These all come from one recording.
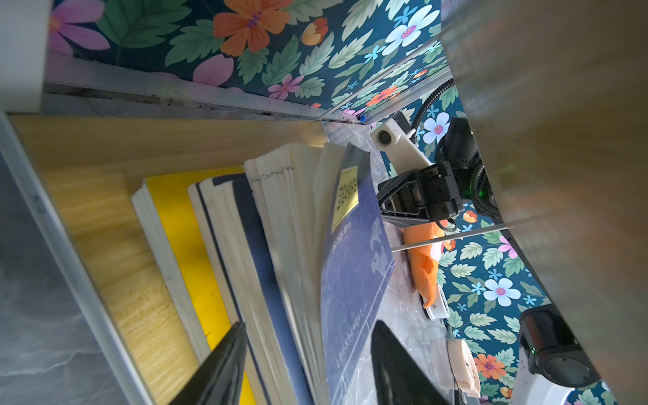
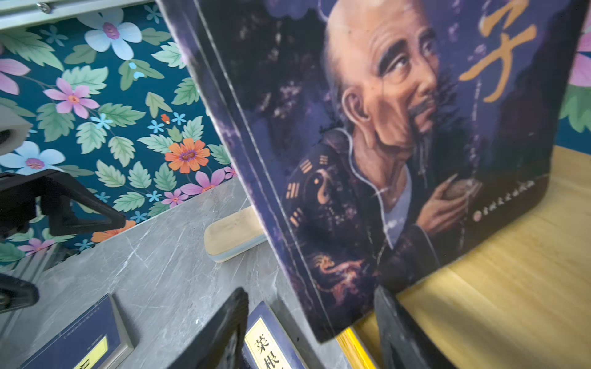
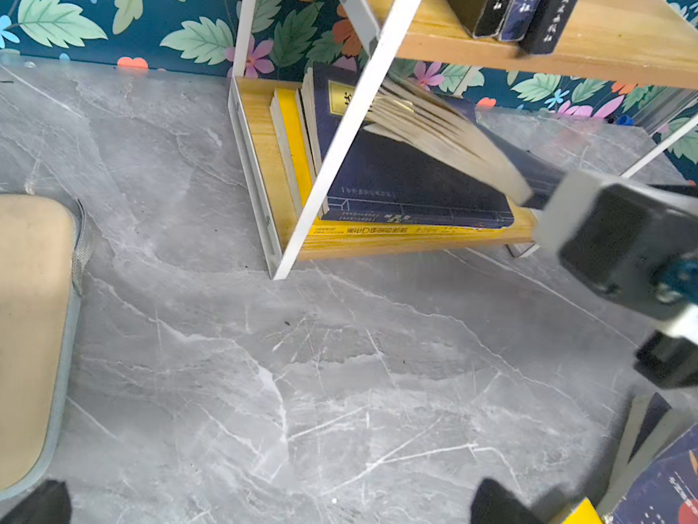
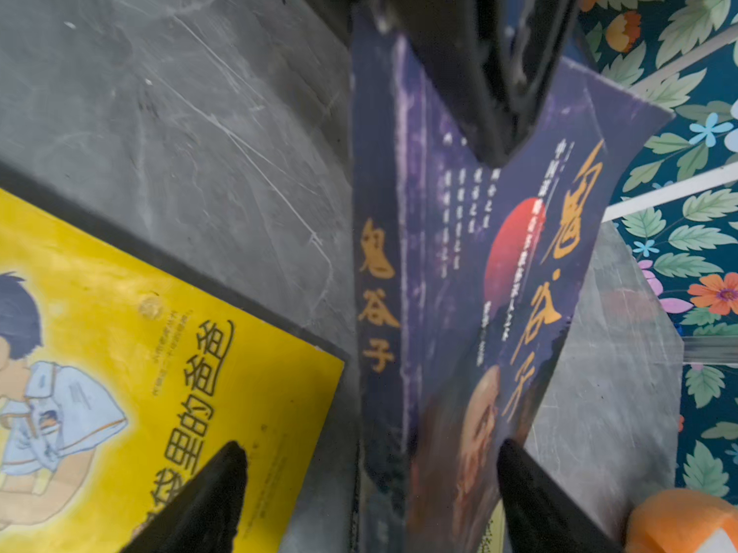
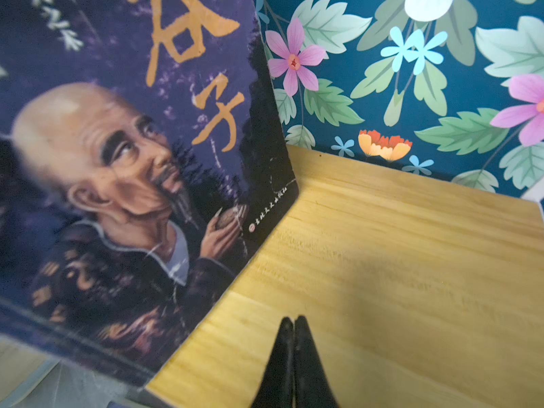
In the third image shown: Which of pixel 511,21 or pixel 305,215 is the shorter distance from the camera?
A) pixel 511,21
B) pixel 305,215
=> A
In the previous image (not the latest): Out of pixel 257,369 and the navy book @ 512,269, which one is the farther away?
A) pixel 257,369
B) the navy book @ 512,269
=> A
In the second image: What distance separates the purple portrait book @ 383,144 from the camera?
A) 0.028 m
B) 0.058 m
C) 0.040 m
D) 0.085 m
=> D
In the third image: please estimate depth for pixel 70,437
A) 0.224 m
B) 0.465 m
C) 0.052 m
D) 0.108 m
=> A
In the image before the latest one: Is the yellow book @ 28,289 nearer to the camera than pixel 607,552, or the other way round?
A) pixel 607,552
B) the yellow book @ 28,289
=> A
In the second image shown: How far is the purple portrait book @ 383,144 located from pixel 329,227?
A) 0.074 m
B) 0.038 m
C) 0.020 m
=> B
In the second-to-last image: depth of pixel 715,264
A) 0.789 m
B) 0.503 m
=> B
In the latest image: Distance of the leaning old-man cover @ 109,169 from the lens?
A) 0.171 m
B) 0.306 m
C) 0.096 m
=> C
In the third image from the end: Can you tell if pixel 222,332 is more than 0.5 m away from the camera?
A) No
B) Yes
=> A
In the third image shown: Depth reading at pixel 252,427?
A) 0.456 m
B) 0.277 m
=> B
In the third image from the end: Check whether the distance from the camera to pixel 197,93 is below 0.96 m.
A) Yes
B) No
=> A
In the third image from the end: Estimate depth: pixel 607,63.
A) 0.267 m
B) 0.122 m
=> A
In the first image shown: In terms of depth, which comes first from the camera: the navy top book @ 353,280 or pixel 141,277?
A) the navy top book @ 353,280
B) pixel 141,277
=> B
